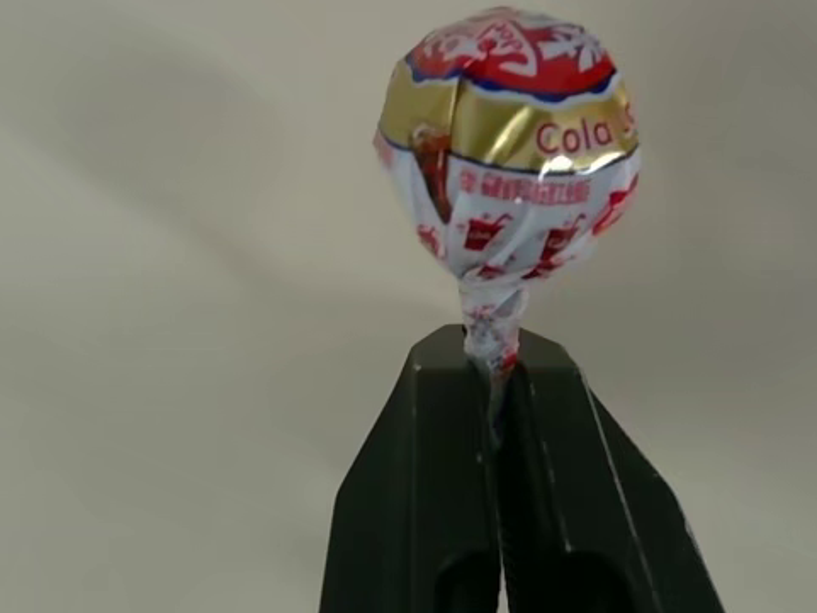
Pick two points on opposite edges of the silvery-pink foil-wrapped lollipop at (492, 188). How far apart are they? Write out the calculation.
Real size ≈ 2.5 cm
Endpoints: (414, 224), (634, 124)
Apparent size = √((634 - 414)² + (224 - 124)²) = 242 px
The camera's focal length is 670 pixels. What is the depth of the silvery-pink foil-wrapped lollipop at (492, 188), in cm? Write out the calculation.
Distance from the camera = focal length · real size / apparent size = 670 · 2.5 / 242 = 6.9 cm
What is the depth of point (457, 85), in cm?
6.8
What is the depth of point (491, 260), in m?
0.070
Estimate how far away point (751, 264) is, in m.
0.106
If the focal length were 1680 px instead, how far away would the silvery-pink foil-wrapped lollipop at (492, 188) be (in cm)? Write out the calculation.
Distance from the camera = focal length · real size / apparent size = 1680 · 2.5 / 242 = 17.4 cm
